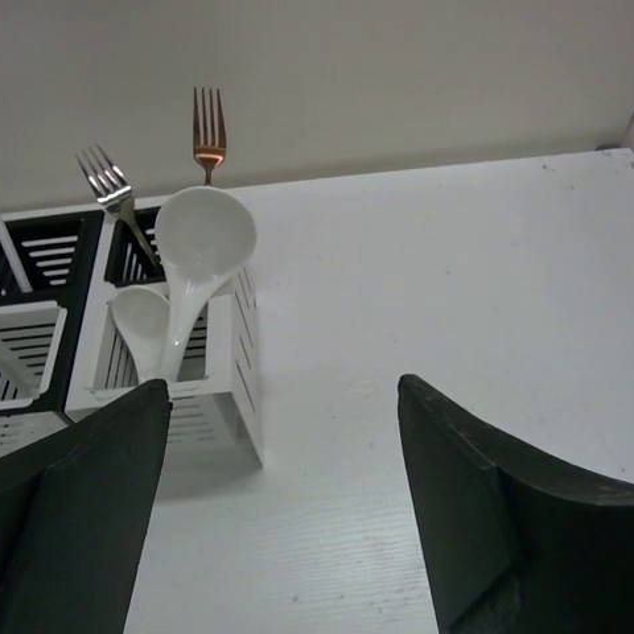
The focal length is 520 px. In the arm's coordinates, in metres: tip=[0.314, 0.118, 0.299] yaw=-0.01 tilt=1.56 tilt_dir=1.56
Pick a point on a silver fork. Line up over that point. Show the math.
Silver fork: pixel (106, 178)
Going straight down, the gripper lands at: (332, 596)
Error right in the picture: about -0.160 m
Error up in the picture: about 0.270 m
Picture right, in the arm's axes = (cos(yaw), sin(yaw)) = (cos(-0.01), sin(-0.01)) = (1.000, -0.010)
Picture up, in the arm's axes = (-sin(yaw), cos(yaw)) = (0.010, 1.000)
Move = error right * picture right + error up * picture up = -0.160 * (1.000, -0.010) + 0.270 * (0.010, 1.000) = (-0.157, 0.272) m
Target = tip + move = (0.314, 0.118) + (-0.157, 0.272) = (0.157, 0.390) m
Distance to move = sqrt((-0.157)^2 + 0.272^2) = 0.314 m
Lined up before moving (within 0.02 m)? 0.314 >= 0.02, so no
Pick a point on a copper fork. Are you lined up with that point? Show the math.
Copper fork: pixel (209, 126)
Going straight down, the gripper lands at: (332, 596)
Error right in the picture: about -0.074 m
Error up in the picture: about 0.296 m
Picture right, in the arm's axes = (cos(yaw), sin(yaw)) = (cos(-0.01), sin(-0.01)) = (1.000, -0.010)
Picture up, in the arm's axes = (-sin(yaw), cos(yaw)) = (0.010, 1.000)
Move = error right * picture right + error up * picture up = -0.074 * (1.000, -0.010) + 0.296 * (0.010, 1.000) = (-0.071, 0.297) m
Target = tip + move = (0.314, 0.118) + (-0.071, 0.297) = (0.243, 0.415) m
Distance to move = sqrt((-0.071)^2 + 0.297^2) = 0.305 m
Lined up (within 0.02 m)? 0.305 >= 0.02, so no
